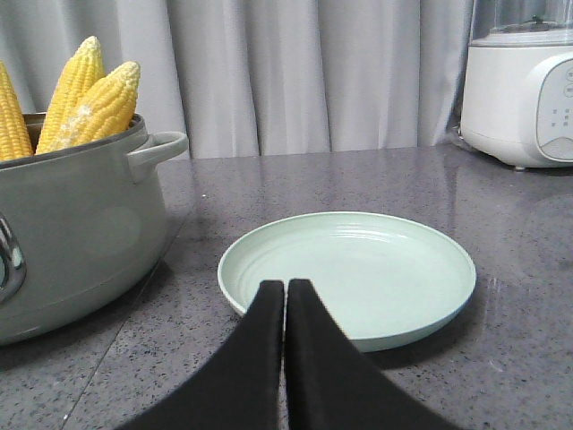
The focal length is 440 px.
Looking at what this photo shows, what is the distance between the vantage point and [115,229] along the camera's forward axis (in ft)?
1.071

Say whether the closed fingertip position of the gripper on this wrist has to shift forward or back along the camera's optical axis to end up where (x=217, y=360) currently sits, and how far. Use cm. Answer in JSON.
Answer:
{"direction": "back", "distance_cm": 4.2}

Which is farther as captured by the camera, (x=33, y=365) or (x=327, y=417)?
(x=33, y=365)

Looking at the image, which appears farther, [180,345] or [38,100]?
[38,100]

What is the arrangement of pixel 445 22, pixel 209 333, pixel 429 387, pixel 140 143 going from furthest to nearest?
pixel 445 22 → pixel 140 143 → pixel 209 333 → pixel 429 387

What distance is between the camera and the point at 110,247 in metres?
0.324

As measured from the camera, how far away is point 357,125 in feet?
2.584

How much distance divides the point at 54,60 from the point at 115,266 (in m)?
0.585

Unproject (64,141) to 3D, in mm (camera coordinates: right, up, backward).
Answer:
(-176, 48, -355)

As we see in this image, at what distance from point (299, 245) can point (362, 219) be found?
0.068m

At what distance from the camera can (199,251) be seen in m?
0.447

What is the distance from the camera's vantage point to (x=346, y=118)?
0.785 m

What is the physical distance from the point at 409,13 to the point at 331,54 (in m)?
0.135

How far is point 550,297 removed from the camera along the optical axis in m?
0.337

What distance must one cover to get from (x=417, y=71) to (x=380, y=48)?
73 mm

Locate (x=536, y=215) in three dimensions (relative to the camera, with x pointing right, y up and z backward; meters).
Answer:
(0.269, -0.014, -0.481)

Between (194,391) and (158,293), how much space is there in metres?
0.327

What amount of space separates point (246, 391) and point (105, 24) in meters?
0.795

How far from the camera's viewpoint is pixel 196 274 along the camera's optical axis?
0.403 meters

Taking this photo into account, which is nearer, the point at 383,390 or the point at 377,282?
the point at 383,390

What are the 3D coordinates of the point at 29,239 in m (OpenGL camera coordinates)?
(-0.161, -0.024, -0.282)

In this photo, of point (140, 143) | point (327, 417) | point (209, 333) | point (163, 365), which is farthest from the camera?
point (140, 143)

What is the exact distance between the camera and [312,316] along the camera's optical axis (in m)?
0.095

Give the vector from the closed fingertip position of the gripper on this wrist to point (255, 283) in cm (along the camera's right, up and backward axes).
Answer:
(-2.5, -3.7, -24.2)

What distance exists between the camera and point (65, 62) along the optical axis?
2.474 ft

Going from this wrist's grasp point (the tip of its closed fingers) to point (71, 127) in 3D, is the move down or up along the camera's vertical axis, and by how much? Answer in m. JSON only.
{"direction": "up", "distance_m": 0.090}

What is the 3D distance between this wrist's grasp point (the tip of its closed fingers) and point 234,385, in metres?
0.052
